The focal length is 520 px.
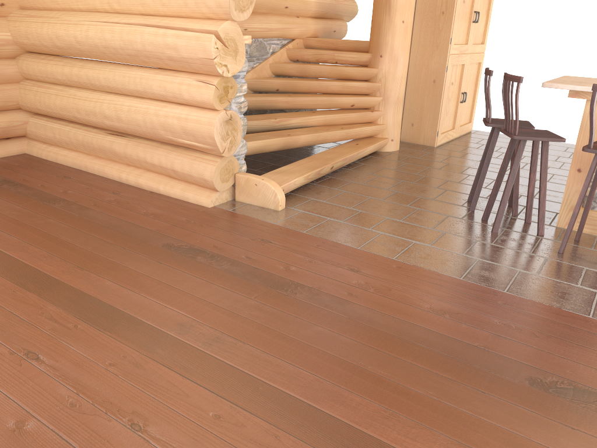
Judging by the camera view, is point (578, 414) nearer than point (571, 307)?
Yes

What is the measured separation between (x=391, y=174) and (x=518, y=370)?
374 cm

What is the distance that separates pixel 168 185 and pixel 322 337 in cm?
278

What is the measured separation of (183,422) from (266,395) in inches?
15.6

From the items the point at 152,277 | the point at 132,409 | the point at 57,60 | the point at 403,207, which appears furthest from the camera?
the point at 57,60

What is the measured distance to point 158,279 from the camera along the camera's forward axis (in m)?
3.44

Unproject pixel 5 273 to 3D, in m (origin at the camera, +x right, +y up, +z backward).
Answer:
(-1.94, -0.33, -3.42)

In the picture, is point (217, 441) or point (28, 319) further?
point (28, 319)

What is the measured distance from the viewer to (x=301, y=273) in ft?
11.9

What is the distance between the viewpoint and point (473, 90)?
28.8 ft

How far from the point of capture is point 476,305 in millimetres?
3300

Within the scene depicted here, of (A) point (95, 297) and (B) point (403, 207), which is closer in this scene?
(A) point (95, 297)

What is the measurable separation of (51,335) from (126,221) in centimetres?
172

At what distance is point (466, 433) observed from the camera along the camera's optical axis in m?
2.24

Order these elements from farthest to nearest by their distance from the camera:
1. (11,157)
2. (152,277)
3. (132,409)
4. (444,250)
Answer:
(11,157)
(444,250)
(152,277)
(132,409)

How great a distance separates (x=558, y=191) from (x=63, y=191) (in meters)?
5.29

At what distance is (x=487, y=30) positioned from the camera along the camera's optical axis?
8.46m

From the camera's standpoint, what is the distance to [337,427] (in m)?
2.24

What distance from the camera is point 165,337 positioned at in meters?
2.81

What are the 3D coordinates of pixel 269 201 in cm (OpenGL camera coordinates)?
(-27, 21, -482)

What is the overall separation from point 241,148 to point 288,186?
0.59 meters

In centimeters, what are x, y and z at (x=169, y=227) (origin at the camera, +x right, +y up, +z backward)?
(-107, -3, -430)

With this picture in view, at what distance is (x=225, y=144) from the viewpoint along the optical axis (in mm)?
4623
